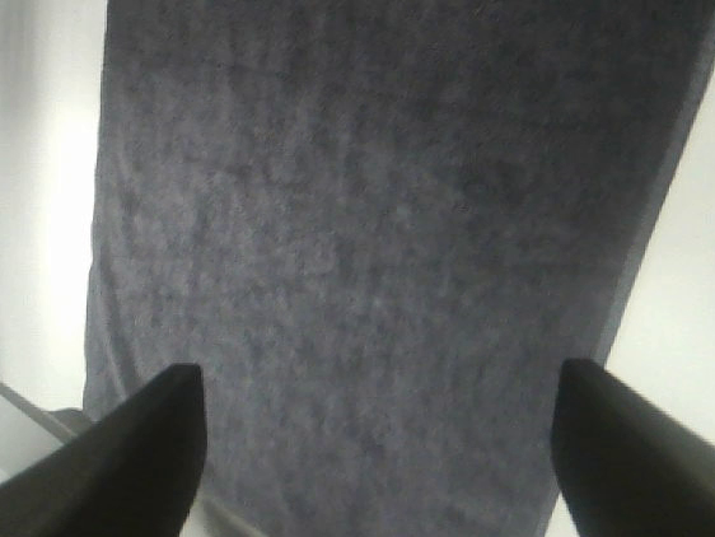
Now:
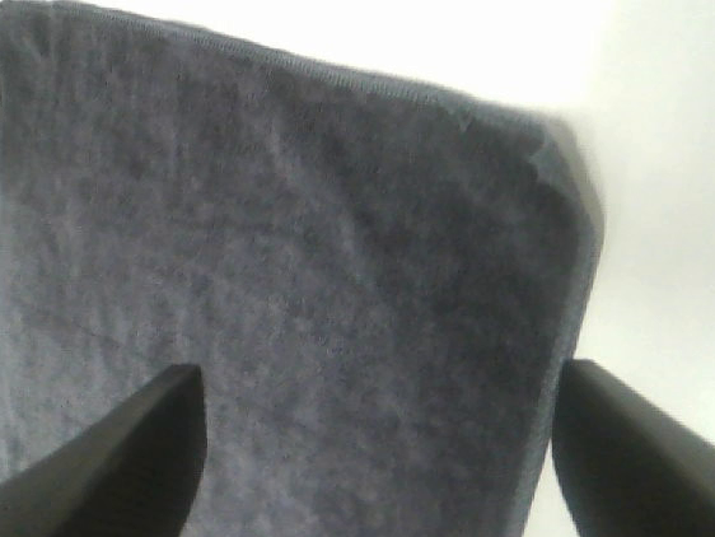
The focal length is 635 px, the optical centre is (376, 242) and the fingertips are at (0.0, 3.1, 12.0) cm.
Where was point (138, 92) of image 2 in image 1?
out of view
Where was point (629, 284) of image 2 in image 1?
out of view
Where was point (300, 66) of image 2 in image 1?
out of view
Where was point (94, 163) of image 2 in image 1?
out of view
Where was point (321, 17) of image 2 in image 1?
out of view
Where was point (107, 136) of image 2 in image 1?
out of view
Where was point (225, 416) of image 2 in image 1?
[365, 116]
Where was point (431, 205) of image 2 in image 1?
out of view
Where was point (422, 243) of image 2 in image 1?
out of view
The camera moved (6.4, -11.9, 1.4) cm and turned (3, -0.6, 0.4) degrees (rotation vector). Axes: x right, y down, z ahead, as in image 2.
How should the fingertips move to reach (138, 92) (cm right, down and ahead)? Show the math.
Same point in image 1: out of view, so can't triangulate
Depth by eye ≈ 28.4 cm
Right of the camera = (x - centre x) · depth / focal length = (138 - 376) · 28.4 / 635 = -10.6 cm
Down from the camera = (y - centre y) · depth / focal length = (92 - 242) · 28.4 / 635 = -6.7 cm
From the fingertips = (right, down, depth) - fingertips = (-10.6, -6.7, 28.4) - (0.0, 3.1, 12.0) = (-10.6, -9.8, 16.4) cm
Would closing now pinch that exact spot? no
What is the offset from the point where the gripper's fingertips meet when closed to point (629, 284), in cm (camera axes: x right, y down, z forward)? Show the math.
Same point in image 1: out of view, so can't triangulate
Depth by eye ≈ 20.3 cm
Right of the camera = (x - centre x) · depth / focal length = (629 - 376) · 20.3 / 635 = 8.1 cm
Down from the camera = (y - centre y) · depth / focal length = (284 - 242) · 20.3 / 635 = 1.3 cm
From the fingertips = (right, down, depth) - fingertips = (8.1, 1.3, 20.3) - (0.0, 3.1, 12.0) = (8.1, -1.8, 8.3) cm
Would closing now pinch that exact spot? no
